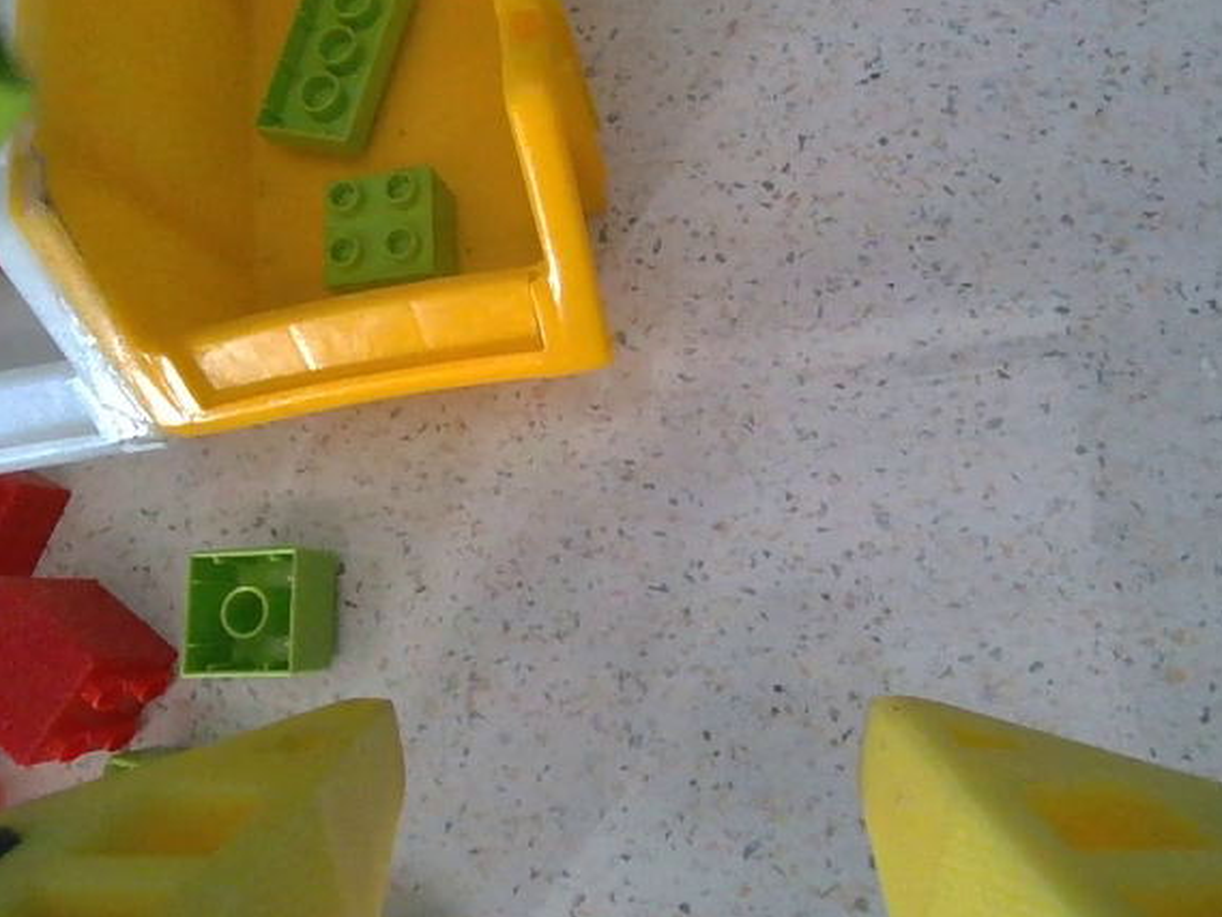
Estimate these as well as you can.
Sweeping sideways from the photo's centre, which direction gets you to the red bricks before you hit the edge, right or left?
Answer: left
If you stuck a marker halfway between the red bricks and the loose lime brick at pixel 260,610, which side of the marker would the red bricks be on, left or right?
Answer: left
